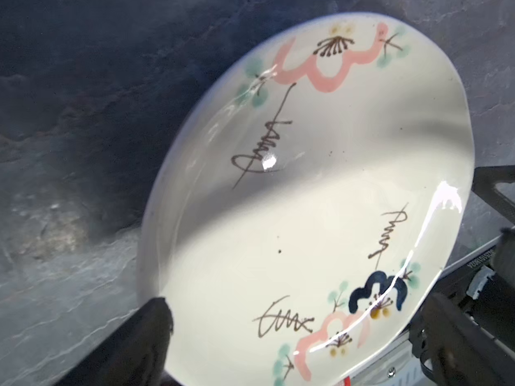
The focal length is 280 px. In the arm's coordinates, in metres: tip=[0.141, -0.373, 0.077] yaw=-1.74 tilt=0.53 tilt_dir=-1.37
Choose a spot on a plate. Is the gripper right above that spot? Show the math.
Plate: pixel (312, 186)
Where the gripper would land: (243, 247)
Offset right in the image ~ 0.039 m
Offset up in the image ~ 0.022 m
Image right, in the arm's axes = (cos(yaw), sin(yaw)) = (cos(-1.74), sin(-1.74)) = (-0.168, -0.986)
Image up, in the arm's axes = (-sin(yaw), cos(yaw)) = (0.986, -0.168)
Move = offset right * image right + offset up * image up = 0.039 * (-0.168, -0.986) + 0.022 * (0.986, -0.168) = (0.015, -0.042) m
Target = tip + move = (0.141, -0.373) + (0.015, -0.042) = (0.156, -0.415) m
Length of the move = sqrt(0.015**2 + (-0.042)**2) = 0.045 m
Lined up (within 0.02 m)? 0.045 >= 0.02, so no
